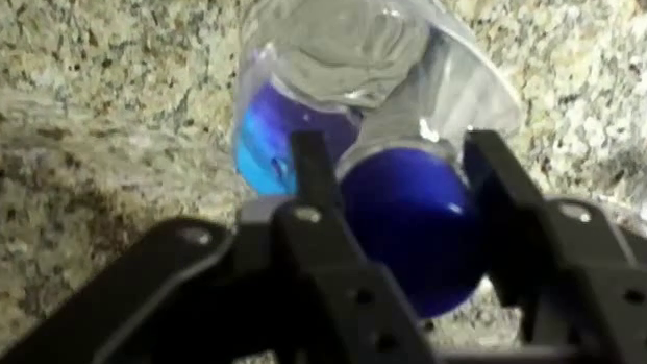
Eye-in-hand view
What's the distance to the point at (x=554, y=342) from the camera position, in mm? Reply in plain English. The point at (x=554, y=342) sits about 124 mm away.
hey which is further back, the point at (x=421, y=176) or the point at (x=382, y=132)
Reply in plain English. It would be the point at (x=382, y=132).
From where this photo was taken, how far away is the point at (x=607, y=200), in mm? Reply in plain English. That's 530 mm.
